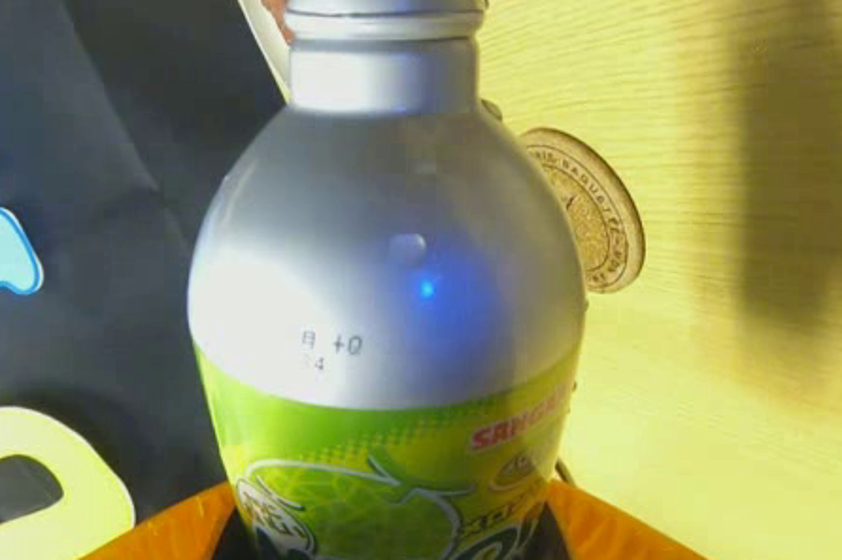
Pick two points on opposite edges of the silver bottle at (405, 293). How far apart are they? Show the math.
True span ~ 5.8 cm
Opposite edges: (194, 346), (577, 251)
Span in pixels = sqrt((577 - 194)**2 + (346 - 251)**2) = 395 px
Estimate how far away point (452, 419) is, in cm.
7.9
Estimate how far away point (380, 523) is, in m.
0.09
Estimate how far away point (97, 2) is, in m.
0.60
